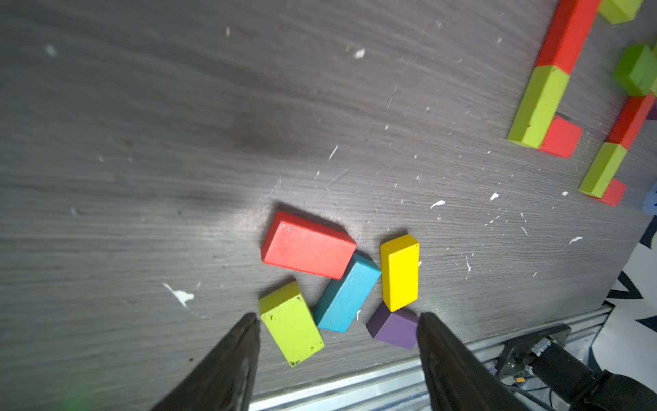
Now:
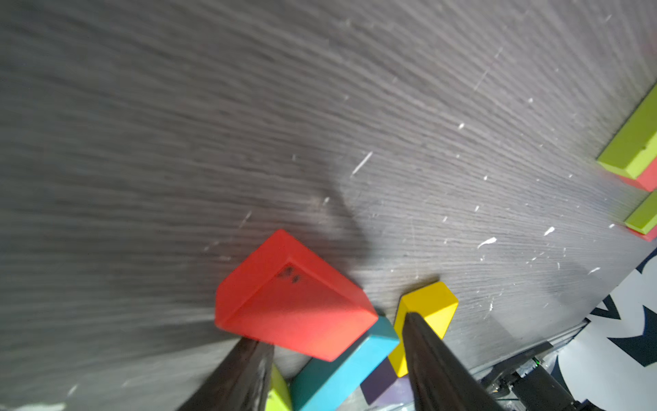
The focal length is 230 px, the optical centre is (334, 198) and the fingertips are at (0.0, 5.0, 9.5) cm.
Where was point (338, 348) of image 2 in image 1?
[335, 269]
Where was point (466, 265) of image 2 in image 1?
[426, 222]
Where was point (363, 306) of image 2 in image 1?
[348, 237]
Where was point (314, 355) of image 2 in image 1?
[320, 273]
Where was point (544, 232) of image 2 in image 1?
[489, 197]
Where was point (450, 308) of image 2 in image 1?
[412, 248]
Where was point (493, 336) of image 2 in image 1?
[487, 302]
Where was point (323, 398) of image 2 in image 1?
[335, 315]
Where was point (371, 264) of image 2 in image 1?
[351, 216]
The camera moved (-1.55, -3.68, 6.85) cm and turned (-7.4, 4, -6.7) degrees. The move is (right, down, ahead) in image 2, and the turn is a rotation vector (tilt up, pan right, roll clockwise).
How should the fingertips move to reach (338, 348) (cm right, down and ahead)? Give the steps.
Match in image 1: (335, 269)
Lens distortion: small
Without the rotation = (335, 269) rotated by (7.4, -4, 6.7) degrees = (313, 236)
Shift in y = 236 - 348 = -112 px
Pixels from centre = 236 - 198 = 38 px
Depth = (focal length · move down - pixels from centre · move ahead) / shift = (230 · (-3.68) - 38 · 6.85) / (-112) = (-846.4 - 260.3) / (-112) = -1106.7 / (-112) = 9.9 cm
Right of the camera ≈ 0.2 cm
Down from the camera ≈ 6.1 cm
Offset = (right, down, depth) - fingertips = (0.2, 6.1, 9.9) - (0.0, 5.0, 9.5) = (0.2, 1.1, 0.4) cm
Between the fingers? maybe
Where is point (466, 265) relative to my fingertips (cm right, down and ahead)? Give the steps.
Match in image 1: (426, 222)
Lens distortion: small
Without the rotation = (426, 222) rotated by (7.4, -4, 6.7) degrees = (406, 201)
Shift in y = 201 - 265 = -64 px
Pixels from centre = 201 - 198 = 3 px
Depth = (focal length · move down - pixels from centre · move ahead) / shift = (230 · (-3.68) - 3 · 6.85) / (-64) = (-846.4 - 20.55) / (-64) = -866.95 / (-64) = 13.5 cm
Right of the camera ≈ 7.8 cm
Down from the camera ≈ 3.7 cm
Offset = (right, down, depth) - fingertips = (7.8, 3.7, 13.5) - (0.0, 5.0, 9.5) = (7.8, -1.3, 4.0) cm
Between the fingers? no
